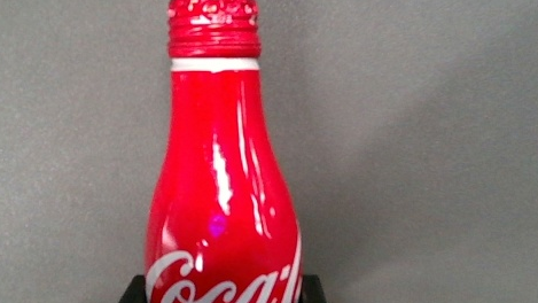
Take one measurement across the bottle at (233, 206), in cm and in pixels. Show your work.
Actual size ≈ 4.3 cm
Edge pixels: (151, 206), (291, 206)
Size in the image = 291 − 151 = 140 px
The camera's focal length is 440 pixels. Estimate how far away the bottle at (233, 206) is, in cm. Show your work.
Distance from the camera = focal length × actual size / size in the image = 440 × 4.3 / 140 = 13.5 cm
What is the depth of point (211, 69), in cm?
12.8
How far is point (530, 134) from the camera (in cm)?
16.8
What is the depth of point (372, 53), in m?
0.163
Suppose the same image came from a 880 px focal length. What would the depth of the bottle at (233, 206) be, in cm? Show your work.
Distance from the camera = focal length × actual size / size in the image = 880 × 4.3 / 140 = 27.0 cm
